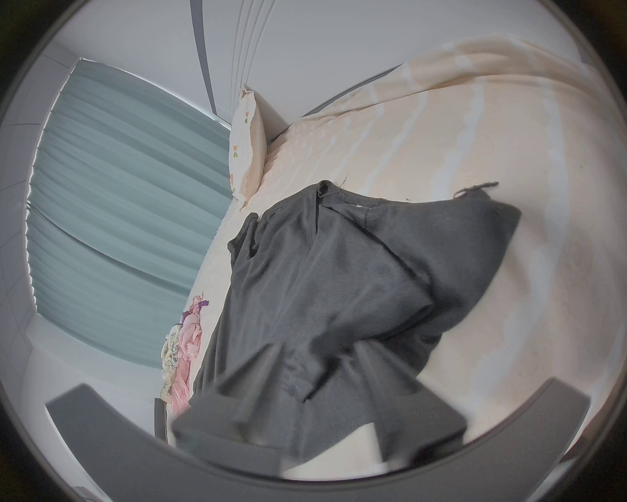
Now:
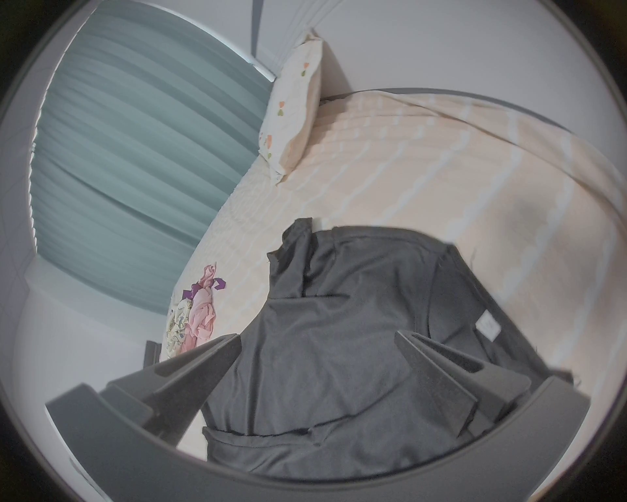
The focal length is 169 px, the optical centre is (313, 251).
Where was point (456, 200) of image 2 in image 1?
[338, 159]
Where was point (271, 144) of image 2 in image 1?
[233, 180]
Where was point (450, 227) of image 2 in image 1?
[333, 175]
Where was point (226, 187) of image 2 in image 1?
[211, 233]
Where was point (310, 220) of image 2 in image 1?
[254, 214]
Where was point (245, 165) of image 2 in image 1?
[223, 210]
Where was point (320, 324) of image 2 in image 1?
[257, 277]
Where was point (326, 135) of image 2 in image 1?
[273, 163]
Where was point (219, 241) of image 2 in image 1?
[205, 275]
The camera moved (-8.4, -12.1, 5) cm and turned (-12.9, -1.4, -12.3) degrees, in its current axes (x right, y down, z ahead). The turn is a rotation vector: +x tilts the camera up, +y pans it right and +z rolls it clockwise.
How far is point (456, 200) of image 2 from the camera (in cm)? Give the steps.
Match in image 1: (338, 159)
Lens distortion: too large to triangulate
Depth by eye: about 15.1 cm
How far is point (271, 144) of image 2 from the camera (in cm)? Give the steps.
Match in image 1: (233, 180)
Lens distortion: too large to triangulate
Depth by eye: about 45.3 cm
